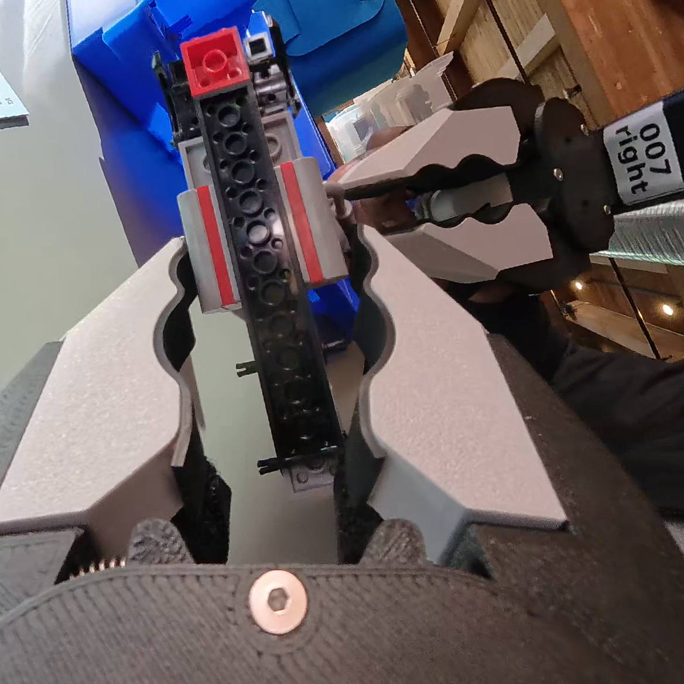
Report the depth value at the surface at (212, 583). (Unit: mm) Return JSON. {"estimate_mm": 54}
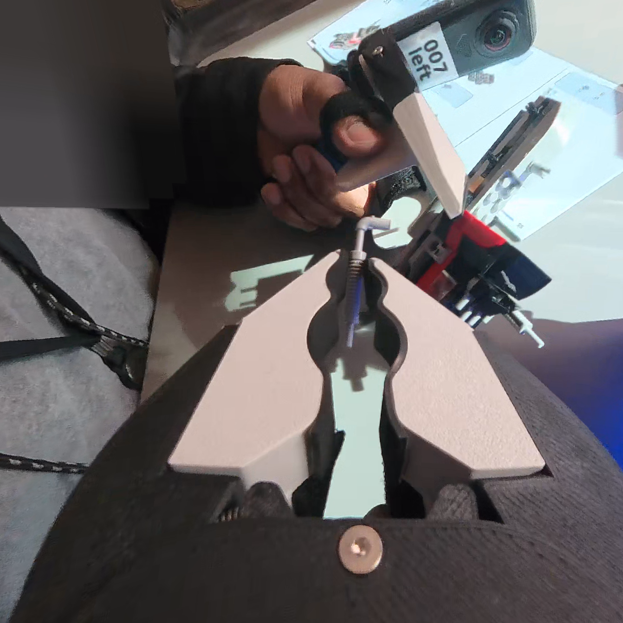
Report the depth value at the surface at (448, 472). (Unit: mm) Return JSON. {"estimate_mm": 65}
